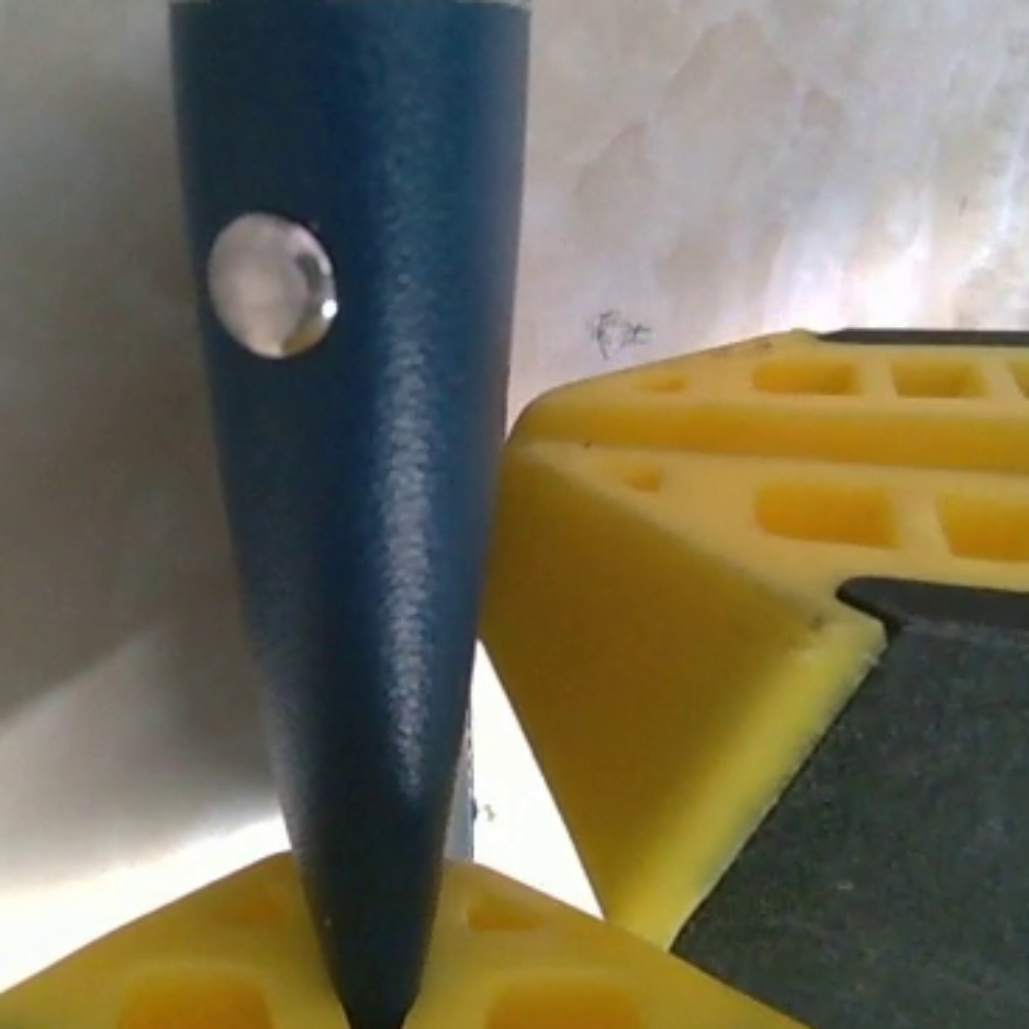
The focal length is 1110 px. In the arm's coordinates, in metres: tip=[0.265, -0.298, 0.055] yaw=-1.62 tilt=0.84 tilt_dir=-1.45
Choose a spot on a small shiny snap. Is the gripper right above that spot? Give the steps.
Small shiny snap: at (270, 290)
Going straight down, the gripper lands at: (106, 754)
Gap right in the picture ≈ -0.022 m (as if seen from straight overhead; perspective puts the point's pixel right of the landing spot)
Gap up in the picture ≈ 0.056 m
Picture right, in the arm's axes = (cos(yaw), sin(yaw)) = (cos(-1.62), sin(-1.62)) = (-0.049, -0.999)
Picture up, in the arm's axes = (-sin(yaw), cos(yaw)) = (0.999, -0.049)
Move = gap right × picture right + gap up × picture up = -0.022 × (-0.049, -0.999) + 0.056 × (0.999, -0.049) = (0.057, 0.019) m
Target = tip + move = (0.265, -0.298) + (0.057, 0.019) = (0.322, -0.279) m
Length of the move = √(0.057² + 0.019²) = 0.060 m
Lined up (within 0.02 m)? 0.060 ≥ 0.02, so no
